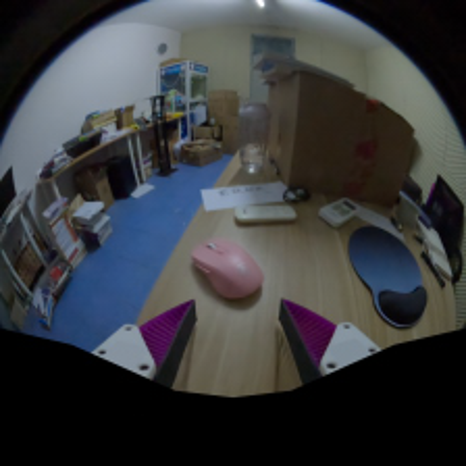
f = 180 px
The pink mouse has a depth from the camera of 217 millimeters.
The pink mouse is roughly 60 millimeters across.
